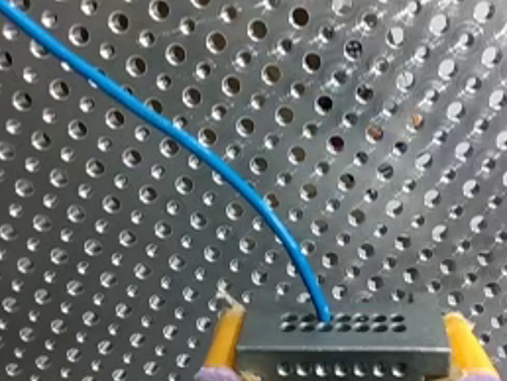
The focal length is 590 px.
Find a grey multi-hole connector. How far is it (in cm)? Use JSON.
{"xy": [370, 352], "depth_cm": 10.9}
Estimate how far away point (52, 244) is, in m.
0.317
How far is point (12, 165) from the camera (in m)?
0.300
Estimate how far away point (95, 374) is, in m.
0.350
